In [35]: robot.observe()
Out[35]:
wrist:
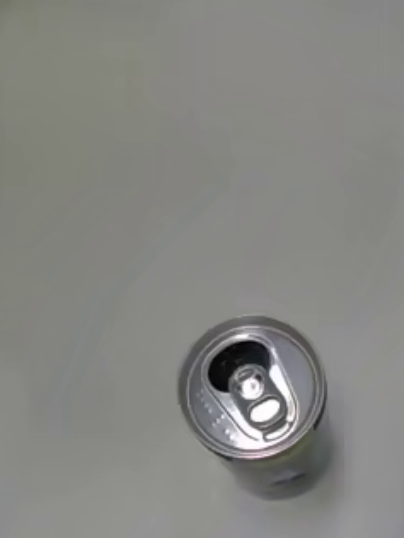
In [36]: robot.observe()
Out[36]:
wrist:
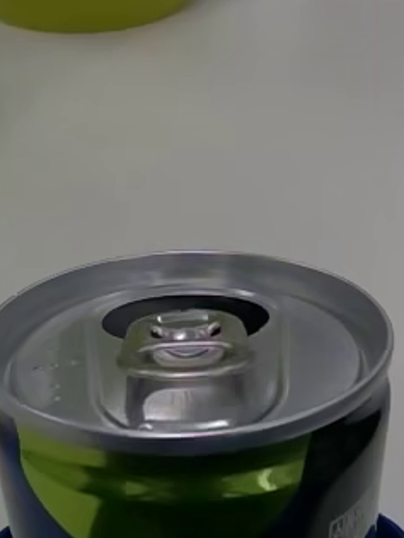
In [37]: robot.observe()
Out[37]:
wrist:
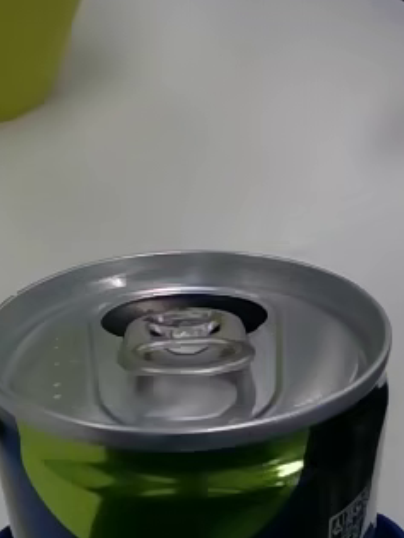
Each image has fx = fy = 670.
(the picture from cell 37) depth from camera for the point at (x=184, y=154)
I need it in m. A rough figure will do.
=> 0.45
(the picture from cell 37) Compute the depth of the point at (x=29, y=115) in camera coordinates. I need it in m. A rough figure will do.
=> 0.42
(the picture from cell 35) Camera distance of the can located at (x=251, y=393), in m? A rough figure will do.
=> 0.23
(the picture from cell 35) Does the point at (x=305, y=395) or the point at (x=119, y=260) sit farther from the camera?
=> point at (x=119, y=260)
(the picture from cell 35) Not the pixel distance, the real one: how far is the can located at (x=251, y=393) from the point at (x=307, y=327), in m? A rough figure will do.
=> 0.12
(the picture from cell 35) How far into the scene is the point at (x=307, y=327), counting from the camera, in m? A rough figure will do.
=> 0.35
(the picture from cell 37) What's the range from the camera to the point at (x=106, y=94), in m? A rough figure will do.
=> 0.46
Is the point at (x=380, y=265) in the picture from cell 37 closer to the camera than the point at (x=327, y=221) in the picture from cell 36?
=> nope
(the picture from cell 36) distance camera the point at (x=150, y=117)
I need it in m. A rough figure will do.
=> 0.37
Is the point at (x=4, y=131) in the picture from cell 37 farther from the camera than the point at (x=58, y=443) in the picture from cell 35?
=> yep
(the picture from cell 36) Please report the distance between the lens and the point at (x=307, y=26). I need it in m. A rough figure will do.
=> 0.47
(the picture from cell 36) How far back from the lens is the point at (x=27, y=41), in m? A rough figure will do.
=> 0.44
